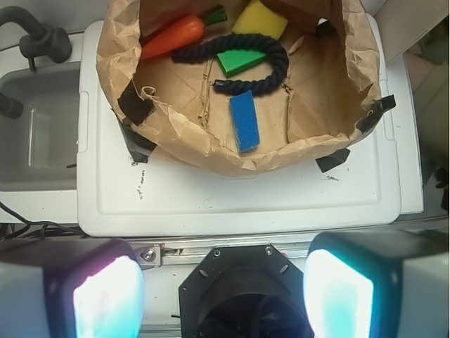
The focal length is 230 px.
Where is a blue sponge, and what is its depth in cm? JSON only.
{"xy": [244, 120], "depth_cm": 27.8}
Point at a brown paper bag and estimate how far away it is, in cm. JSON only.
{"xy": [169, 137], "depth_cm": 18.0}
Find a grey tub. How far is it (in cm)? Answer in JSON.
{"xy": [35, 126], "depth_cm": 33.2}
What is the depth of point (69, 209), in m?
0.306
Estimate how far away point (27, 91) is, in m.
0.334
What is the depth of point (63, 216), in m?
0.306
